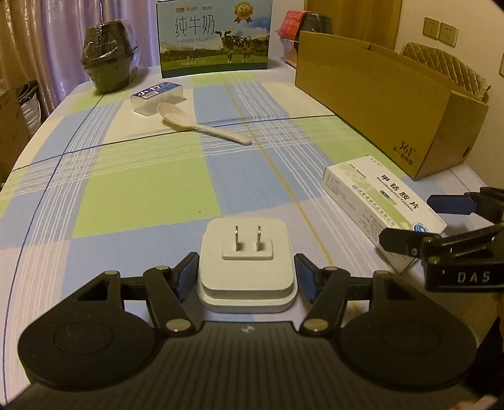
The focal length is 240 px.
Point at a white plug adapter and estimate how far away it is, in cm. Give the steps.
Position in the image: (247, 268)
Opposite edges: (199, 264), (294, 266)
Size in pixels = √((294 − 199)² + (266 − 264)²) = 95 px
True size ≈ 5.6 cm
Depth = focal length × true size ÷ size in pixels = 240 × 5.6 ÷ 95 = 14.1 cm
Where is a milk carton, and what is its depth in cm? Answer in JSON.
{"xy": [214, 38], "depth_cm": 46.3}
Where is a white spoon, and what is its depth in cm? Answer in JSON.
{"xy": [202, 125], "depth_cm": 31.5}
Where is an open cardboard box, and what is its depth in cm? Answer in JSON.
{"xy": [394, 104], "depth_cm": 24.8}
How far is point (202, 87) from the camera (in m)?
0.445
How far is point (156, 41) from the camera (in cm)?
113.8
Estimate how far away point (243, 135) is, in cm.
30.2
